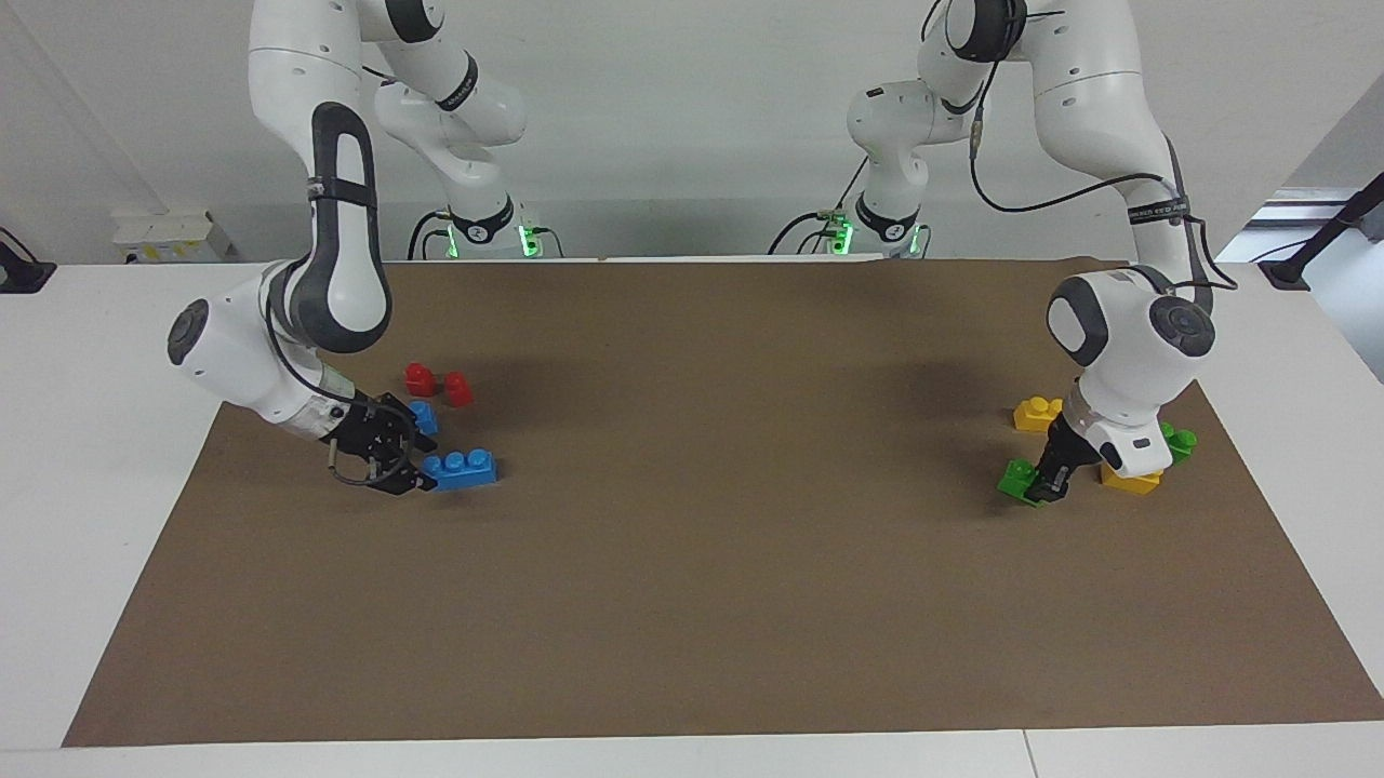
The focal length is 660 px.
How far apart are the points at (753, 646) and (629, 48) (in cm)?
134.6
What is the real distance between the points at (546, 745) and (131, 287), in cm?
108.9
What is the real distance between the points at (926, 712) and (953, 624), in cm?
12.0
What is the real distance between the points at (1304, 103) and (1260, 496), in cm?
140.7
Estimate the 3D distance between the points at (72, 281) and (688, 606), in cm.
123.8
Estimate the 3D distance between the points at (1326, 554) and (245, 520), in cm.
152.1
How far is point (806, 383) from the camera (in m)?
1.085
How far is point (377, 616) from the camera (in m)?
0.857
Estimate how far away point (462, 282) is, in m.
1.206
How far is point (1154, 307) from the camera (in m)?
0.690
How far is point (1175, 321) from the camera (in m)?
0.678
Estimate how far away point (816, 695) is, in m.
0.811
